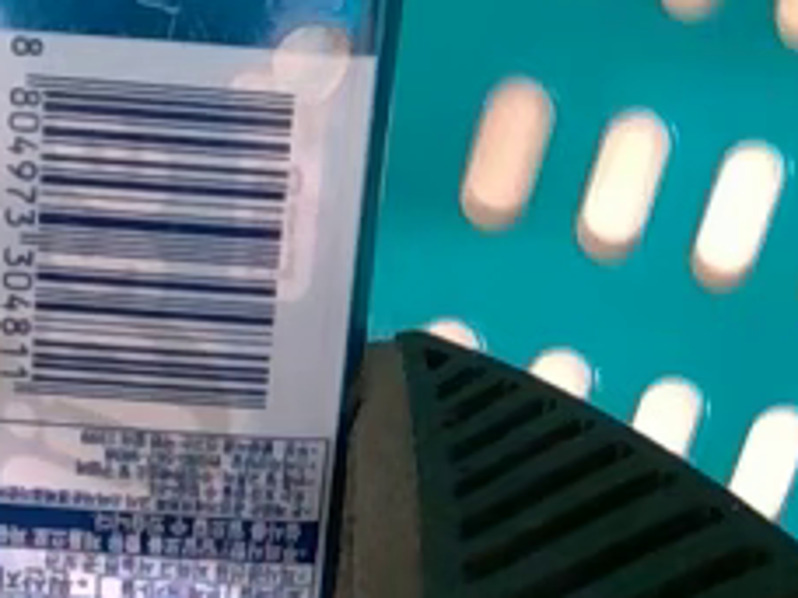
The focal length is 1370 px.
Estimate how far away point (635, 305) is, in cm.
20.6
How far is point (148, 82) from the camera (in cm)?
10.7
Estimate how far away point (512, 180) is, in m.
0.202
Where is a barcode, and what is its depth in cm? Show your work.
Location: (162, 194)
Endpoints: (144, 398), (162, 84)
Apparent span = √((162 - 144)² + (398 - 84)²) = 315 px
Physical span ≈ 2.6 cm
Distance from the camera = focal length · physical span / apparent span = 1370 · 2.6 / 315 = 11.3 cm
